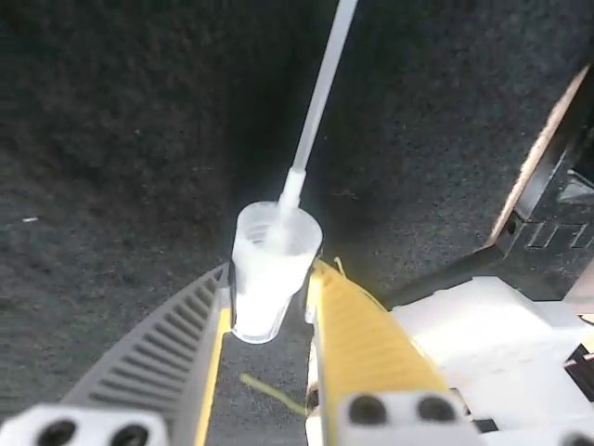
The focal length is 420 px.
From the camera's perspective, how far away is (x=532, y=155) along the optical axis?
0.417 ft

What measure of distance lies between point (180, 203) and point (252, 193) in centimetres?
2.1

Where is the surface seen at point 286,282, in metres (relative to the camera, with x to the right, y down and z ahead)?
(0.000, 0.018, 0.115)

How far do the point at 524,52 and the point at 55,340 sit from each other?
0.170 meters

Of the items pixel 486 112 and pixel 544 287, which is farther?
pixel 544 287

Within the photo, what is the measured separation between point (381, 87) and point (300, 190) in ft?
0.112

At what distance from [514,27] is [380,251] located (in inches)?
2.88

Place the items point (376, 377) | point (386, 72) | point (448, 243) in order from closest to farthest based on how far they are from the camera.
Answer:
point (376, 377) → point (386, 72) → point (448, 243)

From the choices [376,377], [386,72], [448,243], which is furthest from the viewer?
[448,243]

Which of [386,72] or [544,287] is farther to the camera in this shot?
[544,287]

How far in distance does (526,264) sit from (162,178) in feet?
0.416

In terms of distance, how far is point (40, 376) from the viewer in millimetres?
156

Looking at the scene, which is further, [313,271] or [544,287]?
[544,287]

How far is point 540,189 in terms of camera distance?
0.437ft

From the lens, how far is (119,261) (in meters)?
0.132

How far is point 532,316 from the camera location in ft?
0.490

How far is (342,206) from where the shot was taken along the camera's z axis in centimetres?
12.9

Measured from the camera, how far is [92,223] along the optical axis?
12.3cm

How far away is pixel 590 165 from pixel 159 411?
13.5 centimetres

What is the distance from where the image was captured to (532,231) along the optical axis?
142mm

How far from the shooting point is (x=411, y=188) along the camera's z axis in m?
0.128

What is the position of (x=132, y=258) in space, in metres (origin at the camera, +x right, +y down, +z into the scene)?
(-0.048, 0.013, 0.132)

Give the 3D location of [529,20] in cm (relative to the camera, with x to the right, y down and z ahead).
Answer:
(6.0, -4.9, 10.5)
